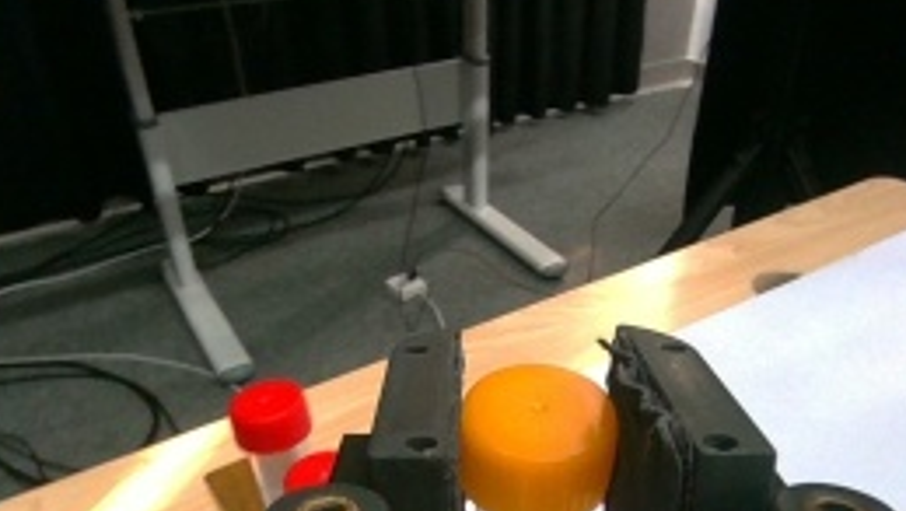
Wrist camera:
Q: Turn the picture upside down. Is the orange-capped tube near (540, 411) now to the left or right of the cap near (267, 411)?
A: Left
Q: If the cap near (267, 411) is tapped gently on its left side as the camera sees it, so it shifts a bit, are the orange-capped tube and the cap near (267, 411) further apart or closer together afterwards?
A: Closer together
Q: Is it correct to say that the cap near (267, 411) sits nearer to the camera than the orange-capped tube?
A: No
